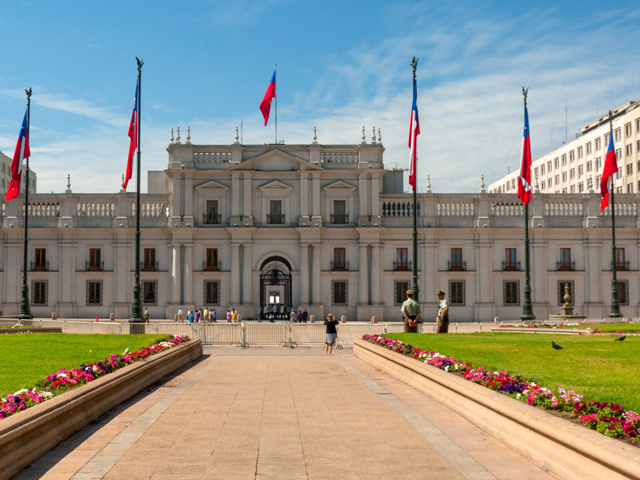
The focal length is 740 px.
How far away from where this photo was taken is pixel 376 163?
58.3 meters

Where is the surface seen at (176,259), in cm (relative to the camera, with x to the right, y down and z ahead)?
(-1102, 148, 5639)

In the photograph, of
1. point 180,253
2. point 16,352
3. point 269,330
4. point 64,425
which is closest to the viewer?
point 64,425

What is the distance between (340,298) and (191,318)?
12.1 meters

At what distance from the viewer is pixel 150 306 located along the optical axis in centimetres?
5596

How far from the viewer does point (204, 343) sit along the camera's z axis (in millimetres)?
32418

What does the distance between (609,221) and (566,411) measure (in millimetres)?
51198

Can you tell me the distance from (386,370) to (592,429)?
12099 mm

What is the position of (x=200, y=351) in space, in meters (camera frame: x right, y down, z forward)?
(-4.35, 4.05, 26.70)

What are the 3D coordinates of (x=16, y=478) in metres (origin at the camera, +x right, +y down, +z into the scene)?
(-3.42, 2.69, 8.23)

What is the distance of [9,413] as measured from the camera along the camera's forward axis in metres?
9.27

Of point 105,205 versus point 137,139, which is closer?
point 137,139

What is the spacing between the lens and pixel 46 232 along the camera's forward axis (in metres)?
56.4

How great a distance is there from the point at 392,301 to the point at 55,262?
2627 cm

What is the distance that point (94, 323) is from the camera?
122 ft

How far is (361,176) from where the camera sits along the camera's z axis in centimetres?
5787

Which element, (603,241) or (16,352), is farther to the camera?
(603,241)

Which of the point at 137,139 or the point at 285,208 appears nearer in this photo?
the point at 137,139

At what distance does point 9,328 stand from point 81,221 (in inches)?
981

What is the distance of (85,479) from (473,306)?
5111cm

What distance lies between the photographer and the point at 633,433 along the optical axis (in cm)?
821

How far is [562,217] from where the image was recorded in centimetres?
5843

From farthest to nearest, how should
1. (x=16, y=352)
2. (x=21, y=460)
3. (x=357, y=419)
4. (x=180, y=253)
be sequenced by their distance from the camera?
1. (x=180, y=253)
2. (x=16, y=352)
3. (x=357, y=419)
4. (x=21, y=460)
